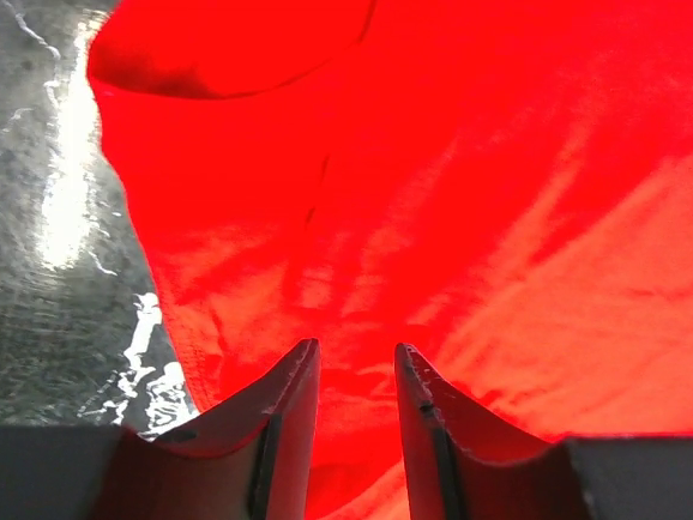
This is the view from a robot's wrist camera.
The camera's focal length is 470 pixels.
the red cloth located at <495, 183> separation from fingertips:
11 cm
